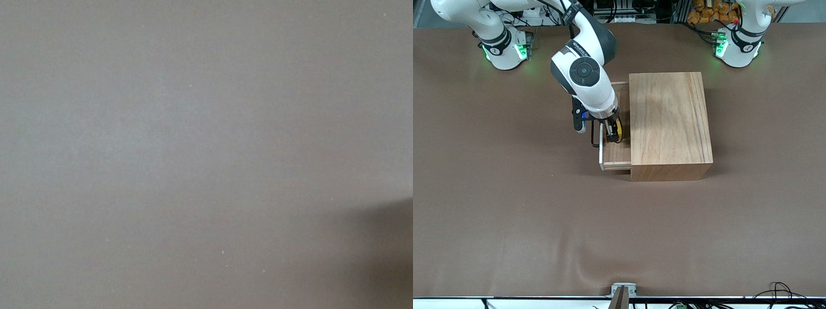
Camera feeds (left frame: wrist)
**Question:** How far back from the lens is point (x=175, y=224)? I need it in centimeters. Number only.
**Answer:** 65.0

**Question:** Say how far point (x=175, y=224) is from point (x=311, y=50). I need it in centimeters. Number only.
**Answer:** 31.5

**Question:** Point (x=363, y=202) closer than 40 centimeters to the lens? (yes/no)
**Answer:** no

